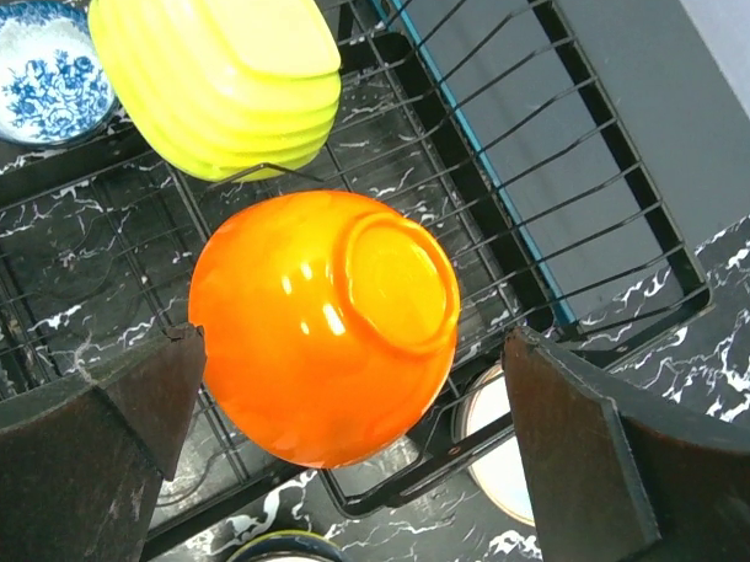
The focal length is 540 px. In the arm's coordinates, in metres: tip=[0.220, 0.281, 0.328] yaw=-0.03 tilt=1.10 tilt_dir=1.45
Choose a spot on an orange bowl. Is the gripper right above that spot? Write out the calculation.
Orange bowl: at (323, 322)
Spot straight below the gripper: (339, 343)
Error right in the picture: about -0.005 m
Error up in the picture: about 0.007 m
Picture right, in the arm's axes = (cos(yaw), sin(yaw)) = (cos(-0.03), sin(-0.03)) = (1.000, -0.030)
Picture up, in the arm's axes = (-sin(yaw), cos(yaw)) = (0.030, 1.000)
Move = error right * picture right + error up * picture up = -0.005 * (1.000, -0.030) + 0.007 * (0.030, 1.000) = (-0.005, 0.007) m
Goal = tip + move = (0.220, 0.281) + (-0.005, 0.007) = (0.215, 0.288) m
Distance to move = sqrt((-0.005)^2 + 0.007^2) = 0.009 m
Lined up (within 0.02 m)? 0.009 < 0.02, so yes
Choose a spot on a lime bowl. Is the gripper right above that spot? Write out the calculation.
Lime bowl: at (226, 71)
Spot straight below the gripper: (339, 343)
Error right in the picture: about -0.041 m
Error up in the picture: about 0.100 m
Picture right, in the arm's axes = (cos(yaw), sin(yaw)) = (cos(-0.03), sin(-0.03)) = (1.000, -0.030)
Picture up, in the arm's axes = (-sin(yaw), cos(yaw)) = (0.030, 1.000)
Move = error right * picture right + error up * picture up = -0.041 * (1.000, -0.030) + 0.100 * (0.030, 1.000) = (-0.038, 0.101) m
Goal = tip + move = (0.220, 0.281) + (-0.038, 0.101) = (0.182, 0.382) m
Distance to move = sqrt((-0.038)^2 + 0.101^2) = 0.108 m
Lined up (within 0.02 m)? 0.108 >= 0.02, so no
